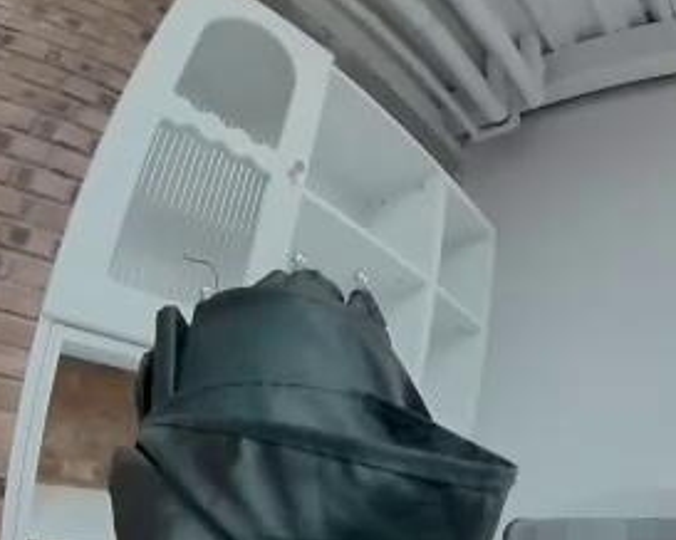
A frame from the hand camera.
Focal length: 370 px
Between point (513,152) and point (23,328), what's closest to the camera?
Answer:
point (23,328)
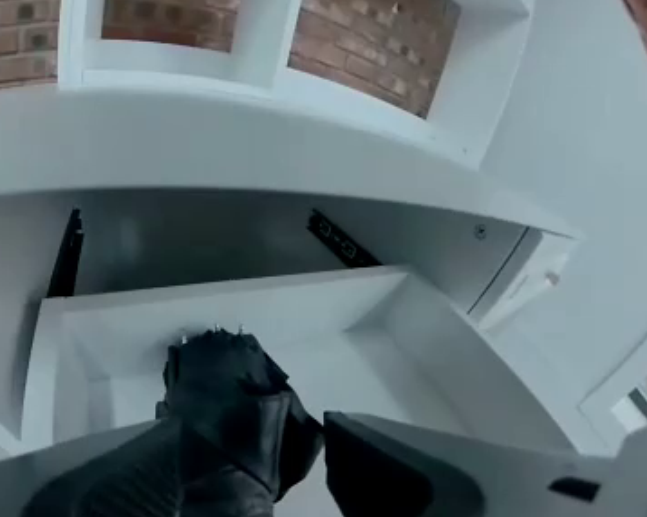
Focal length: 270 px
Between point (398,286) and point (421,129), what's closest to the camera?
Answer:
point (398,286)
